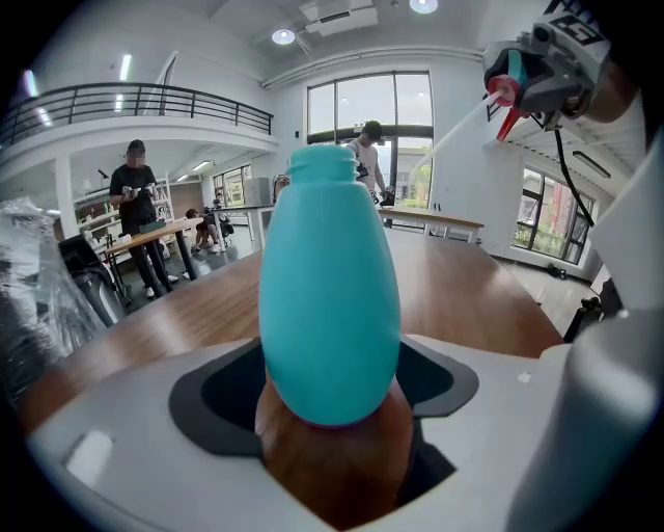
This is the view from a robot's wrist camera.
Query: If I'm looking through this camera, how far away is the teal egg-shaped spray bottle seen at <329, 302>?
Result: 2.8 inches
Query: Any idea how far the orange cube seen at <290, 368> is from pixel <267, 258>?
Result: No orange cube visible
